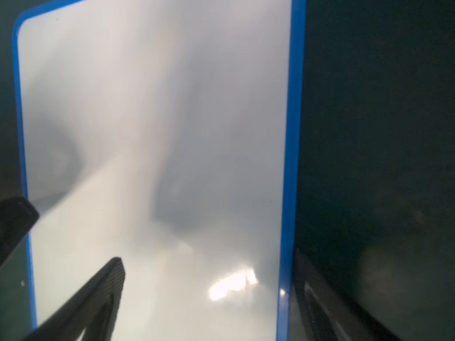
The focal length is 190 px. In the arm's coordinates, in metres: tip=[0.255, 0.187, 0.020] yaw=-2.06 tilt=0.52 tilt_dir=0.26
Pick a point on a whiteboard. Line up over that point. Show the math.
Whiteboard: at (151, 96)
Going straight down, the gripper lands at: (212, 254)
Error right in the image ≈ -0.039 m
Error up in the image ≈ 0.084 m
Image right, in the arm's axes = (cos(yaw), sin(yaw)) = (cos(-2.06), sin(-2.06)) = (-0.470, -0.883)
Image up, in the arm's axes = (-sin(yaw), cos(yaw)) = (0.883, -0.470)
Move = error right * image right + error up * image up = -0.039 * (-0.470, -0.883) + 0.084 * (0.883, -0.470) = (0.093, -0.005) m
Goal = tip + move = (0.255, 0.187) + (0.093, -0.005) = (0.348, 0.182) m
Distance to move = sqrt(0.093^2 + (-0.005)^2) = 0.093 m
Lined up already (within 0.02 m)? 0.093 >= 0.02, so no
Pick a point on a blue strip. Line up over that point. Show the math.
Blue strip: at (290, 219)
Going straight down, the gripper lands at: (212, 254)
Error right in the image ≈ 0.039 m
Error up in the image ≈ 0.024 m
Image right, in the arm's axes = (cos(yaw), sin(yaw)) = (cos(-2.06), sin(-2.06)) = (-0.470, -0.883)
Image up, in the arm's axes = (-sin(yaw), cos(yaw)) = (0.883, -0.470)
Move = error right * image right + error up * image up = 0.039 * (-0.470, -0.883) + 0.024 * (0.883, -0.470) = (0.003, -0.046) m
Goal = tip + move = (0.255, 0.187) + (0.003, -0.046) = (0.258, 0.141) m
Distance to move = sqrt(0.003^2 + (-0.046)^2) = 0.046 m
Lined up already (within 0.02 m)? 0.046 >= 0.02, so no
